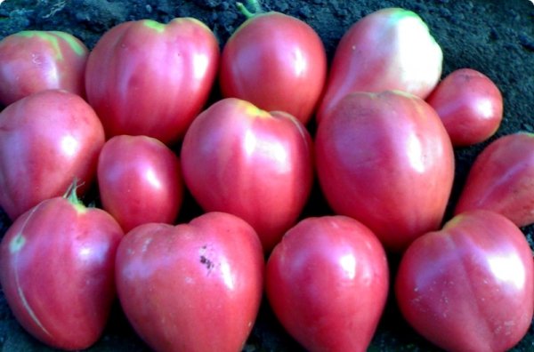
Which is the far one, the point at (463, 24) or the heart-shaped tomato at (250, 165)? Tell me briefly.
Looks like the point at (463, 24).
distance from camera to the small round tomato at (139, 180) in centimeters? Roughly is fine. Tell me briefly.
Somewhere near 69cm.
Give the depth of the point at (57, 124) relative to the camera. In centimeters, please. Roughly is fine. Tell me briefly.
Maybe 71cm.
